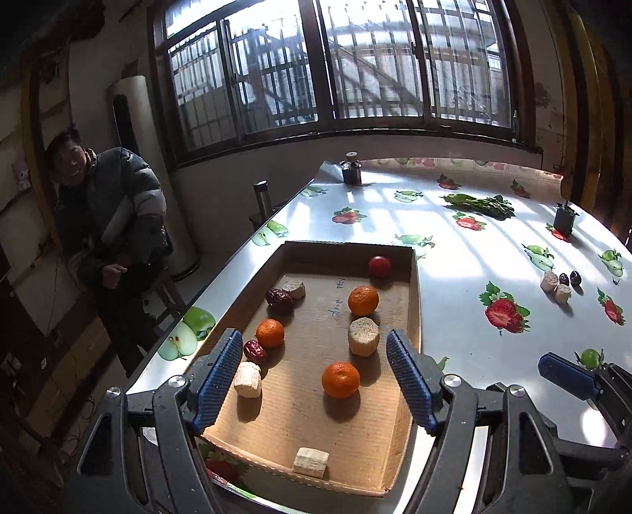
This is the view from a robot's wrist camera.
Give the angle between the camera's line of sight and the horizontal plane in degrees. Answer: 33°
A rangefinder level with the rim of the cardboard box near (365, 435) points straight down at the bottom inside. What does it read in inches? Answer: 1.1 in
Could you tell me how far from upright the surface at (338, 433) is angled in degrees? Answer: 89°
